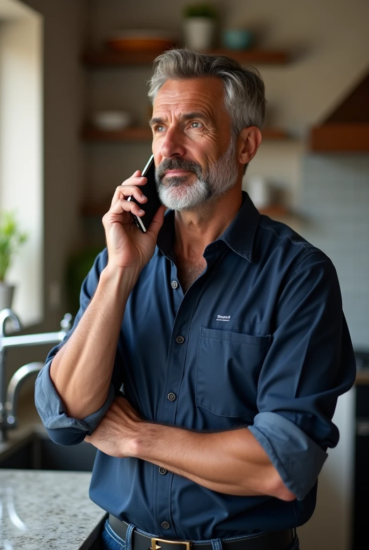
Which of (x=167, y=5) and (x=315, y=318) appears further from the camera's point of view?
(x=167, y=5)

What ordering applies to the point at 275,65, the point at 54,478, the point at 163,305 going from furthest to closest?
the point at 275,65
the point at 54,478
the point at 163,305

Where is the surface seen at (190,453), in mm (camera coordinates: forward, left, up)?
(1209, -10, -330)

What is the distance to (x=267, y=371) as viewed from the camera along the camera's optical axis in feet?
4.10

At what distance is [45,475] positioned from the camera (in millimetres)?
1798

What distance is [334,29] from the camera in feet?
12.6

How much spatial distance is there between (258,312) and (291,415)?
0.74 feet

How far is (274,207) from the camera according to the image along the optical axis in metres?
3.85

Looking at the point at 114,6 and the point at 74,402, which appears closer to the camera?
the point at 74,402

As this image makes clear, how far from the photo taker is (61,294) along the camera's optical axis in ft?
11.4

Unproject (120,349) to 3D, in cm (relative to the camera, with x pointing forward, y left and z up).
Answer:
(145, 14, -17)

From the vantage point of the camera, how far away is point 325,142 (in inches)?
139

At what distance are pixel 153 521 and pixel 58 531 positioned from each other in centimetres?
25

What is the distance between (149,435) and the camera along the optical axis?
127 cm

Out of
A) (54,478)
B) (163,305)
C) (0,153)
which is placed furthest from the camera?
(0,153)

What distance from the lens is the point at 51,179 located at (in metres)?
3.30

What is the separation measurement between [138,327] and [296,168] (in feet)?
9.06

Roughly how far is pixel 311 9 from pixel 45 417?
10.7ft

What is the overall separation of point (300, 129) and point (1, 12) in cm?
184

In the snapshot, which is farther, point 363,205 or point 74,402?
point 363,205

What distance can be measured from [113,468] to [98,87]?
3032mm

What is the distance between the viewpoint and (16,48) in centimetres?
304

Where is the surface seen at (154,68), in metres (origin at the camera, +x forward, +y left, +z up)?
(1.70, 0.08, 0.54)
